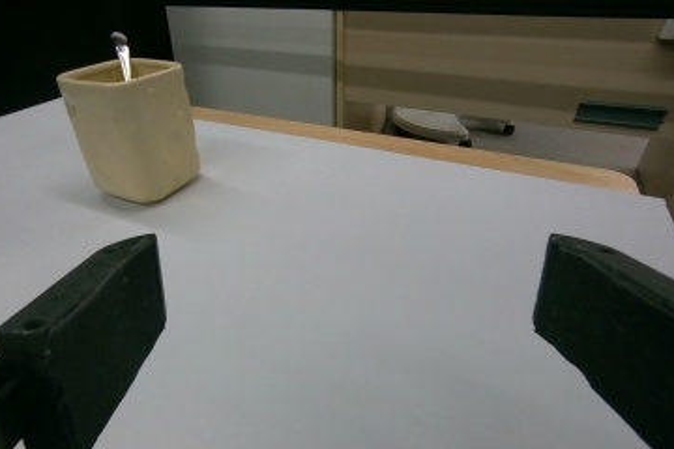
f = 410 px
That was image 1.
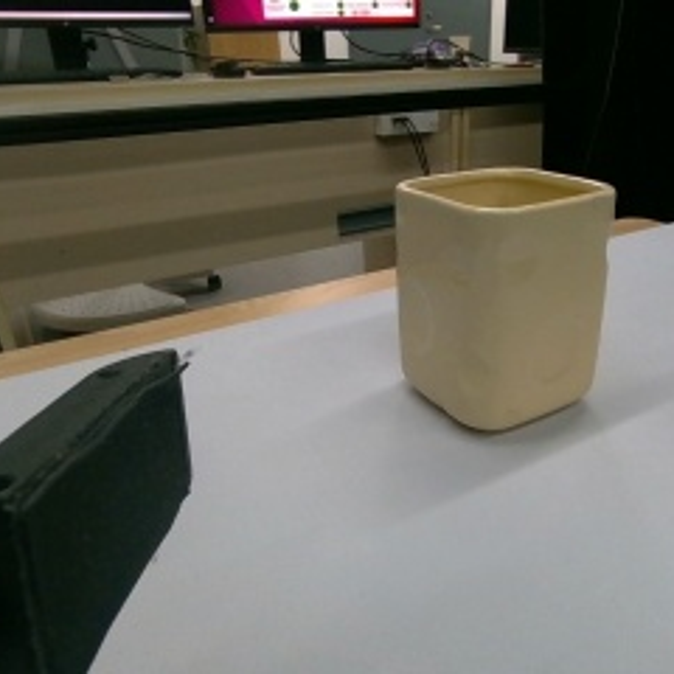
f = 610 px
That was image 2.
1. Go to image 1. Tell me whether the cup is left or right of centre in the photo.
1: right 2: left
2
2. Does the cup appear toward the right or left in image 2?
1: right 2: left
1
